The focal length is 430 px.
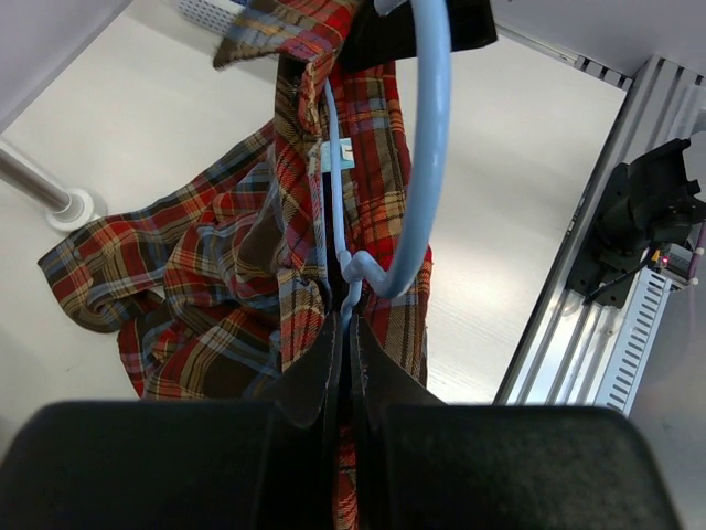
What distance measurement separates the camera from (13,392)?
1.522 feet

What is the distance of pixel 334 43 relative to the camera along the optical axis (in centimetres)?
18.6

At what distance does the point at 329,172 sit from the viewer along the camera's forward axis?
0.186 m

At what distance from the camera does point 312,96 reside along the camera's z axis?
17.4cm

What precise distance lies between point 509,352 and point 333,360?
0.450m

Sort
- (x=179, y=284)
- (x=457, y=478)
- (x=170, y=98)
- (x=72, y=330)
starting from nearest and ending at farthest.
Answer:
(x=457, y=478) → (x=179, y=284) → (x=72, y=330) → (x=170, y=98)

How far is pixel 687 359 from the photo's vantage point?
515 mm

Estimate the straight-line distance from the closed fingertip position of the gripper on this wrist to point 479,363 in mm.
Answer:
388

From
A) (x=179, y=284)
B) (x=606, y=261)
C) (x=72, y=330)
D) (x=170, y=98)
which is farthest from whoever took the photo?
(x=170, y=98)

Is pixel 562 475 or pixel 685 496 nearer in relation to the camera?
pixel 562 475

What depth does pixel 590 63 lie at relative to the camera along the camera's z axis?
2.191ft

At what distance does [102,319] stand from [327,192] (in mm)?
379

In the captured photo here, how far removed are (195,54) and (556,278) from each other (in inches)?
22.91

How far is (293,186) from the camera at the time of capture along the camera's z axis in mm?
184

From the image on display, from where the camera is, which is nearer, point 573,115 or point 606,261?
point 606,261

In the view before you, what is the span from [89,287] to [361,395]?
1.552 feet

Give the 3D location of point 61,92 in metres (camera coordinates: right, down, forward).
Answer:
(-0.404, -0.243, 0.585)

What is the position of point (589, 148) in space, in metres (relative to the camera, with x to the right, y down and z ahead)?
(0.328, -0.168, 0.595)

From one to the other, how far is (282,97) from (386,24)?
57 mm

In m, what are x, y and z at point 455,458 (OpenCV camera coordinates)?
(0.007, 0.014, 0.032)

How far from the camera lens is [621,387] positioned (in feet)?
1.625

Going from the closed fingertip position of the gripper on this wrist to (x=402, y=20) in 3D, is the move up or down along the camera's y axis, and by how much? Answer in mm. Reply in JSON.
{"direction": "up", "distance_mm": 128}

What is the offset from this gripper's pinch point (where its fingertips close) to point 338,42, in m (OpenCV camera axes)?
(-0.005, -0.118, 0.038)

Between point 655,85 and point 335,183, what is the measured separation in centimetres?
68.4

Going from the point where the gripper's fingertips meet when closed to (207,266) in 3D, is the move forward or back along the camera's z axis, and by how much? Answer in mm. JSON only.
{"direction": "forward", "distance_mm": 282}

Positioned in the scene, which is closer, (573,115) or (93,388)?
(93,388)

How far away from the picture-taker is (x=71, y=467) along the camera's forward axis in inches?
1.23
